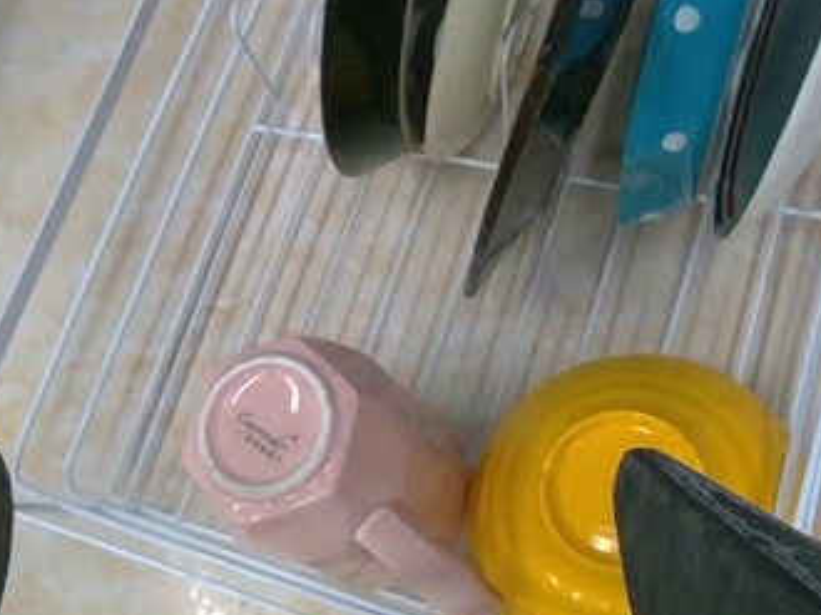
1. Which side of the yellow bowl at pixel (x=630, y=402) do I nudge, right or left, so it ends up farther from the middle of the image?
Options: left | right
left
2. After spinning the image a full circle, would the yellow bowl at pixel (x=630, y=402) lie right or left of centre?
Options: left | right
right
